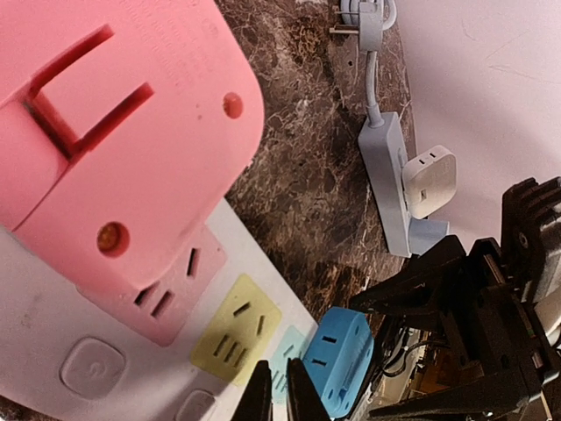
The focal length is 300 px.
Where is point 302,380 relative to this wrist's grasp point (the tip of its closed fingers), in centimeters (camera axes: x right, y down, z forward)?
(0.6, -0.6, -1.6)

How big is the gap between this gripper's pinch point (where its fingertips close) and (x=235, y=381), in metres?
0.017

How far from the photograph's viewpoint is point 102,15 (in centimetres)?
3.5

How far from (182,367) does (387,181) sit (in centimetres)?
22.2

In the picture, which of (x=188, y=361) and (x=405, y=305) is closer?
(x=188, y=361)

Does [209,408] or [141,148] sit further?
[209,408]

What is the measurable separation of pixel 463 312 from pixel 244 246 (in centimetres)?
16.8

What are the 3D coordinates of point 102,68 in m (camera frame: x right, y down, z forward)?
(-0.026, -0.022, 0.038)

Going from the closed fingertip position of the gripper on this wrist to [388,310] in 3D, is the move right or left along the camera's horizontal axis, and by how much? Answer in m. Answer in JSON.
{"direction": "right", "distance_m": 0.074}

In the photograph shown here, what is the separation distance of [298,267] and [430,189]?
15.8 centimetres

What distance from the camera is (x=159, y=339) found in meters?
0.070

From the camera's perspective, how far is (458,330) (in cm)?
16.4

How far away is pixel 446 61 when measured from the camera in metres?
0.382

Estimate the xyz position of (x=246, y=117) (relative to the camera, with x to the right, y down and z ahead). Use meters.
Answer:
(-0.006, -0.020, 0.063)

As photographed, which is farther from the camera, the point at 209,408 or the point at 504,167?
the point at 504,167

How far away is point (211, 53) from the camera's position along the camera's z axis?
0.176ft

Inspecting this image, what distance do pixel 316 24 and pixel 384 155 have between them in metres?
0.112

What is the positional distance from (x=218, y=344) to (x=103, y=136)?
2.84 inches

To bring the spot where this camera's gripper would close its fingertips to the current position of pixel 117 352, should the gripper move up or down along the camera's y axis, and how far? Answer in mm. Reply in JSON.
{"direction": "up", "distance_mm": 20}

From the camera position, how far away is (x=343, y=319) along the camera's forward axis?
0.141 metres

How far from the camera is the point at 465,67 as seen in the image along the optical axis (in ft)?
1.215

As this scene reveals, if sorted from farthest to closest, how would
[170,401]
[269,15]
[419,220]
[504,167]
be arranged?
[504,167], [419,220], [269,15], [170,401]

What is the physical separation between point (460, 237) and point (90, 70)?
2.223 feet

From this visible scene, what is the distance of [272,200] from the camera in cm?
15.2

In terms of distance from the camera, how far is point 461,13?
0.324m

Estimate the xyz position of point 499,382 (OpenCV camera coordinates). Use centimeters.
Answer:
(10.7, 8.1, 9.8)

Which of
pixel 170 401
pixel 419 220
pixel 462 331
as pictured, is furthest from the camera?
pixel 419 220
